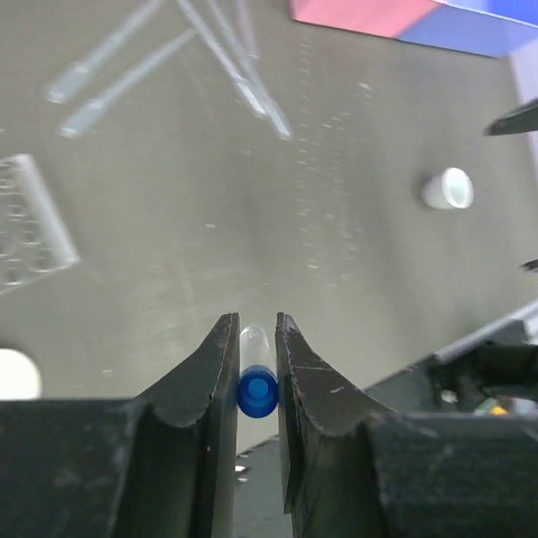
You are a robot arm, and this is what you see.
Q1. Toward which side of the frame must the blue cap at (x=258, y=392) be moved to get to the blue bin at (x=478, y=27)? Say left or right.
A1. right

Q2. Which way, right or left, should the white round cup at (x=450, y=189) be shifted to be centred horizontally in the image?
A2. left

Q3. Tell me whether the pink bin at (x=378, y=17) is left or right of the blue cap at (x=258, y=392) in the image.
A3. right

